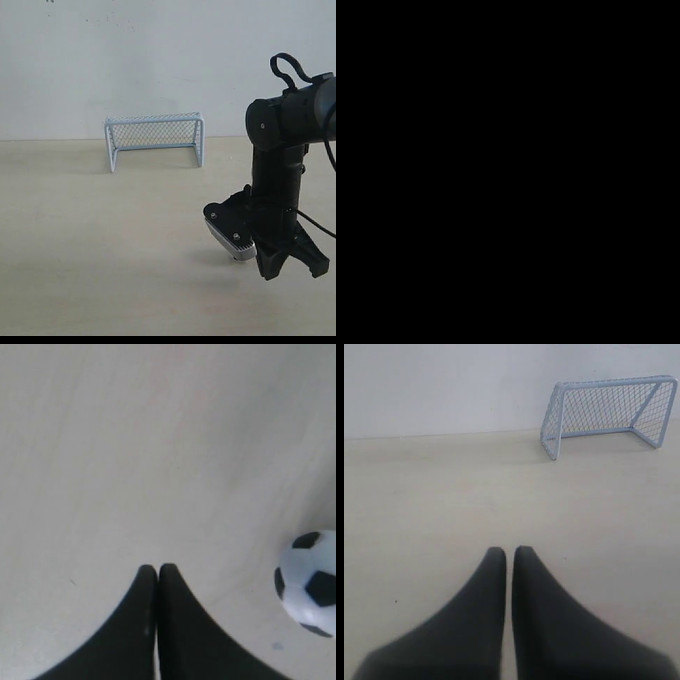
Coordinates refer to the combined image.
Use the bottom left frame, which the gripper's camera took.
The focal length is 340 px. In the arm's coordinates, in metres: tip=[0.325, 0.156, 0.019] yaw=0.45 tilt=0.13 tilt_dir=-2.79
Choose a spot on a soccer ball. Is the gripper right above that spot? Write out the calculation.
Soccer ball: at (332, 585)
Going straight down, the gripper lands at: (166, 554)
Error right in the image ≈ 0.052 m
Error up in the image ≈ 0.013 m, after correcting for the viewing angle (in raw pixels, the point is below the landing spot)
Image right, in the arm's axes = (cos(yaw), sin(yaw)) = (cos(0.45), sin(0.45)) = (0.900, 0.435)
Image up, in the arm's axes = (-sin(yaw), cos(yaw)) = (-0.435, 0.900)
Move = error right * image right + error up * image up = 0.052 * (0.900, 0.435) + 0.013 * (-0.435, 0.900) = (0.041, 0.034) m
Goal = tip + move = (0.325, 0.156) + (0.041, 0.034) = (0.366, 0.190) m
Distance to move = sqrt(0.041^2 + 0.034^2) = 0.053 m
Lined up (within 0.02 m)? 0.053 >= 0.02, so no
